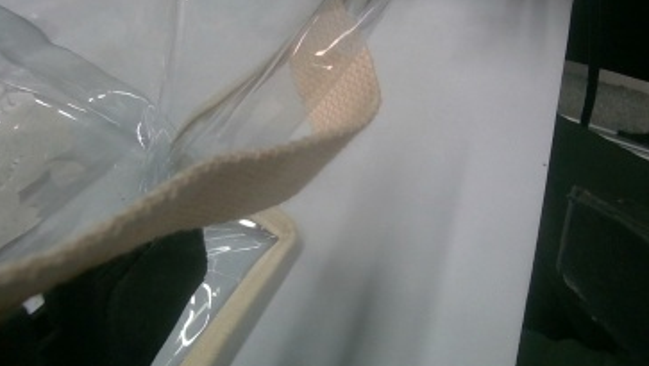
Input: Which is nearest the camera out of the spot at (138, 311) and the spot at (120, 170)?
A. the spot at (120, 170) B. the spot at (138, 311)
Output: B.
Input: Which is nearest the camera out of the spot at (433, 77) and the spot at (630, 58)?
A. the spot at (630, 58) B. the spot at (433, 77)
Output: B.
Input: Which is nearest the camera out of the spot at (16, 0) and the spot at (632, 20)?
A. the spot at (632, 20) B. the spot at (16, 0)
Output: B.
